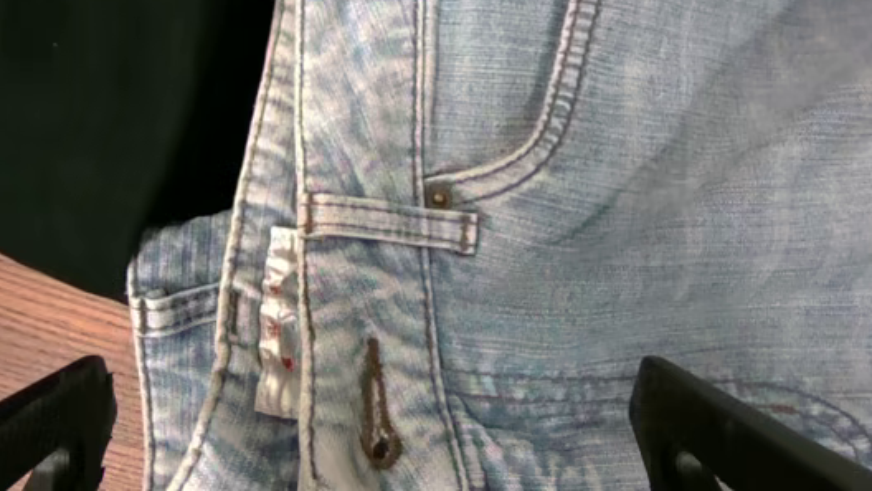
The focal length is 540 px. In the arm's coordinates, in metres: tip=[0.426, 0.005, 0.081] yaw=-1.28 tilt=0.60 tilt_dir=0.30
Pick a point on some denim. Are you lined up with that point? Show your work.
Denim: pixel (577, 152)
Where the gripper would land if it went straight down: (374, 348)
Gap right in the picture ≈ 0.062 m
Gap up in the picture ≈ 0.057 m
Picture right, in the arm's axes = (cos(yaw), sin(yaw)) = (cos(-1.28), sin(-1.28)) = (0.287, -0.958)
Picture up, in the arm's axes = (-sin(yaw), cos(yaw)) = (0.958, 0.287)
Move = gap right × picture right + gap up × picture up = 0.062 × (0.287, -0.958) + 0.057 × (0.958, 0.287) = (0.072, -0.043) m
Target = tip + move = (0.426, 0.005) + (0.072, -0.043) = (0.498, -0.038) m
Length of the move = √(0.072² + (-0.043)²) = 0.084 m
Lined up (within 0.02 m)? 0.084 ≥ 0.02, so no
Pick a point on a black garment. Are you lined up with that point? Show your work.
Black garment: pixel (58, 17)
Where the gripper would land if it went straight down: (374, 348)
Gap right in the picture ≈ -0.094 m
Gap up in the picture ≈ 0.094 m
Picture right, in the arm's axes = (cos(yaw), sin(yaw)) = (cos(-1.28), sin(-1.28)) = (0.287, -0.958)
Picture up, in the arm's axes = (-sin(yaw), cos(yaw)) = (0.958, 0.287)
Move = gap right × picture right + gap up × picture up = -0.094 × (0.287, -0.958) + 0.094 × (0.958, 0.287) = (0.063, 0.117) m
Target = tip + move = (0.426, 0.005) + (0.063, 0.117) = (0.489, 0.122) m
Length of the move = √(0.063² + 0.117²) = 0.133 m
Lined up (within 0.02 m)? 0.133 ≥ 0.02, so no
